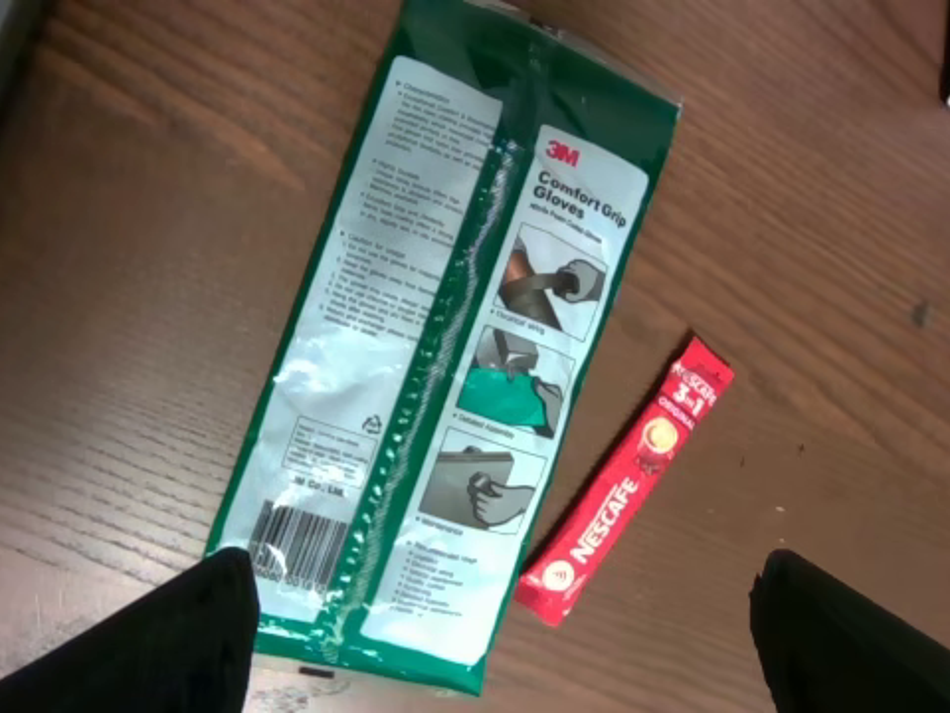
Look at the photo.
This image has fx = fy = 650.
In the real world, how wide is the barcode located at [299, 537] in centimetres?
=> 3.6 cm
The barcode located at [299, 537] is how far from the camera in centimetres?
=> 26.8 cm
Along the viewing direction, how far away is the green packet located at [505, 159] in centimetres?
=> 28.2 cm
